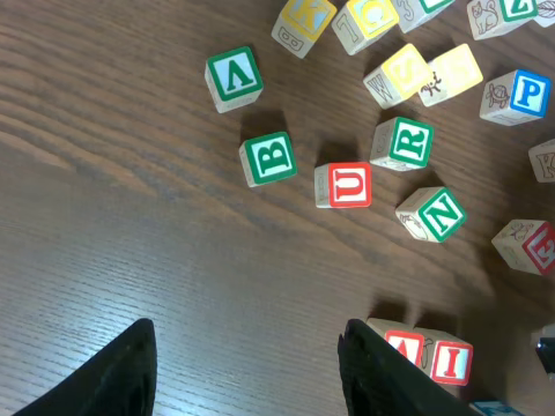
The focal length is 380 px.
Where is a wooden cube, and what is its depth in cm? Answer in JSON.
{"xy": [528, 244], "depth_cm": 27.3}
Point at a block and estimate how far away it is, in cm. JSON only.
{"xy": [431, 214], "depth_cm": 26.3}
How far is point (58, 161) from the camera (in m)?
0.26
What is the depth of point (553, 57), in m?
0.31
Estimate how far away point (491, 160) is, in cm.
30.3
